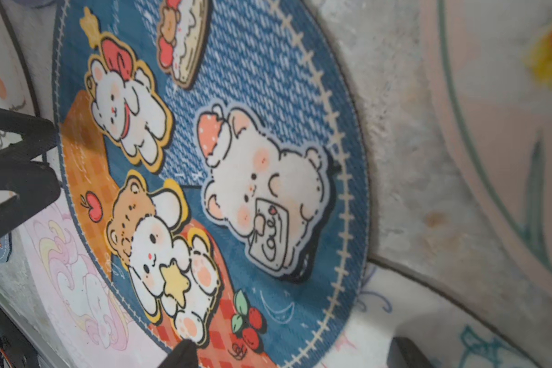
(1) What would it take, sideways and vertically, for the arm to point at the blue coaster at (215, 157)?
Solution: Adjust 3 cm left and 4 cm up.
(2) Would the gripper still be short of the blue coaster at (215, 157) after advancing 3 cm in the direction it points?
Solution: Yes.
